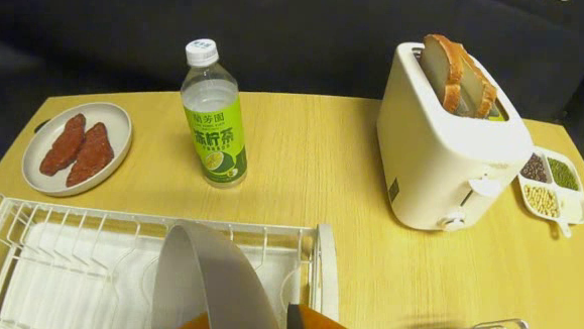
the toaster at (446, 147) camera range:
10.9 inches.
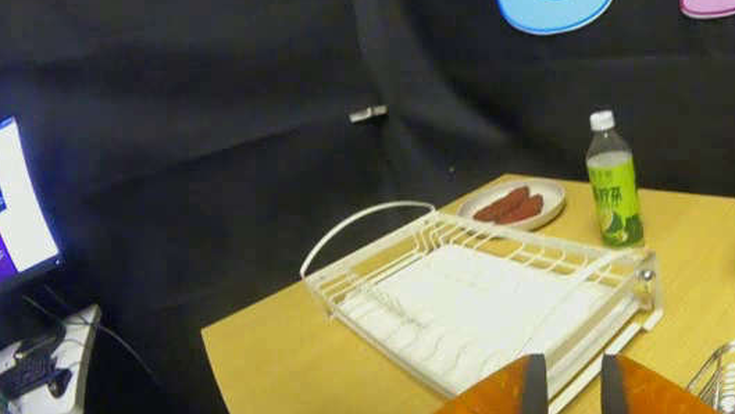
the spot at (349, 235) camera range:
48.4 inches.
